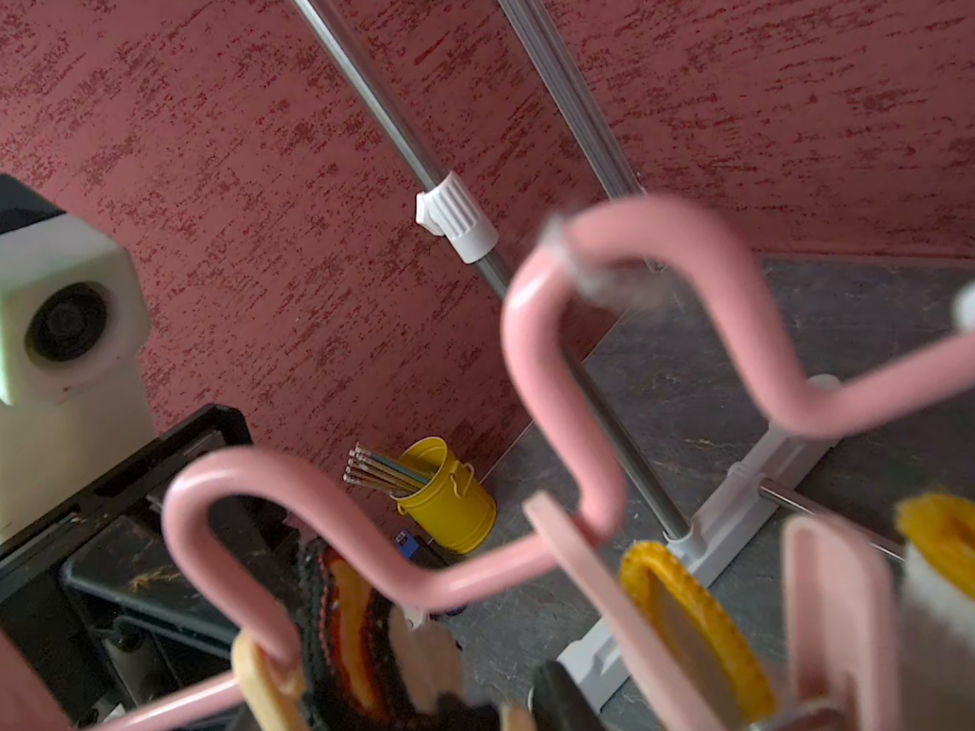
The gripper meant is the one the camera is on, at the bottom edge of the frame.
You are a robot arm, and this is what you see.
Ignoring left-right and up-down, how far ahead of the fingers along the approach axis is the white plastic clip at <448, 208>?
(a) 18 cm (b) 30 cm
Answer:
b
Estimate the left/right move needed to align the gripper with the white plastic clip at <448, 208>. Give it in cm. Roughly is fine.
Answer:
Right by 2 cm.
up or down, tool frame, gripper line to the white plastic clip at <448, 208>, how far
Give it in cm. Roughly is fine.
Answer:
Up by 1 cm.
